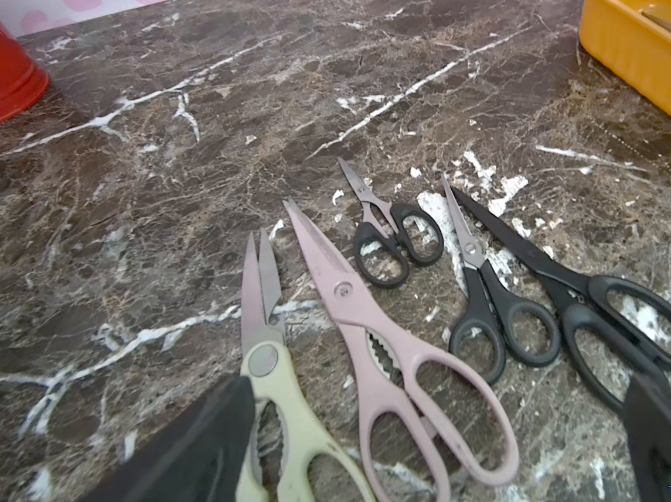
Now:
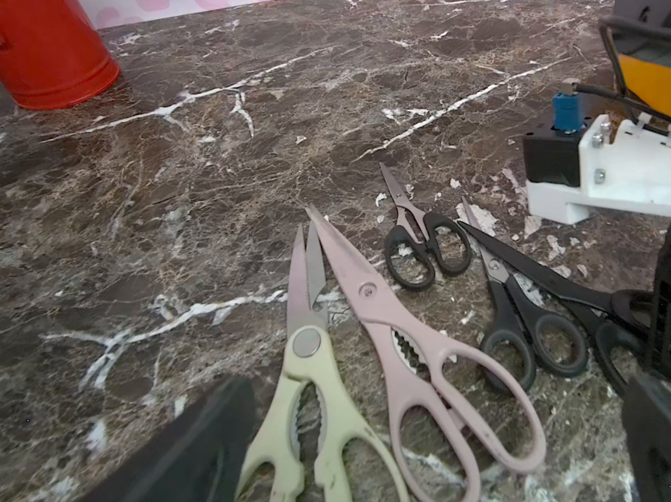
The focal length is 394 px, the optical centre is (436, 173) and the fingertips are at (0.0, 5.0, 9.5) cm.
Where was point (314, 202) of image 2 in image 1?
[267, 206]
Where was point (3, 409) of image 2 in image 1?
out of view
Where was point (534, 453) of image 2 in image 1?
[508, 458]
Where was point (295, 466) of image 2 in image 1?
[256, 493]
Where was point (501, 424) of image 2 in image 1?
[470, 423]
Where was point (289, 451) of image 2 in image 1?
[250, 477]
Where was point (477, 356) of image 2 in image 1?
[440, 356]
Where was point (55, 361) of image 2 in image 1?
out of view
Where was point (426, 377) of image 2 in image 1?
[399, 381]
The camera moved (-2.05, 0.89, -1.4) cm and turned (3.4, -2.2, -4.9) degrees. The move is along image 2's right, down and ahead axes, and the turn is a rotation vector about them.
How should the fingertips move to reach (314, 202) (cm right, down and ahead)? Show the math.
In image 1: (267, 206)
Lens distortion: small
With the camera's turn undone = (267, 206) rotated by (-3.4, 2.2, 4.9) degrees = (281, 215)
Parallax in x = 281 - 314 = -33 px
Pixels from centre = 281 - 436 = -155 px
Depth = (focal length * move right - pixels from centre * move ahead) / parallax = (394 * (-2.05) - (-155) * (-1.4)) / (-33) = (-807.7 - 217) / (-33) = -1024.7 / (-33) = 31.1 cm
Right of the camera ~ -9.7 cm
Down from the camera ~ 2.1 cm
From the fingertips = (right, down, depth) - fingertips = (-9.7, 2.1, 31.1) - (0.0, 5.0, 9.5) = (-9.7, -2.9, 21.6) cm
Would the fingertips close on that exact spot? no
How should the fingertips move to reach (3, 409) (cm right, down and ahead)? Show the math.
In image 1: out of view, so can't triangulate
Depth by eye ~ 20.9 cm
Right of the camera ~ -23.1 cm
Down from the camera ~ 11.8 cm
From the fingertips = (right, down, depth) - fingertips = (-23.1, 11.8, 20.9) - (0.0, 5.0, 9.5) = (-23.1, 6.8, 11.4) cm
Would the fingertips close on that exact spot? no
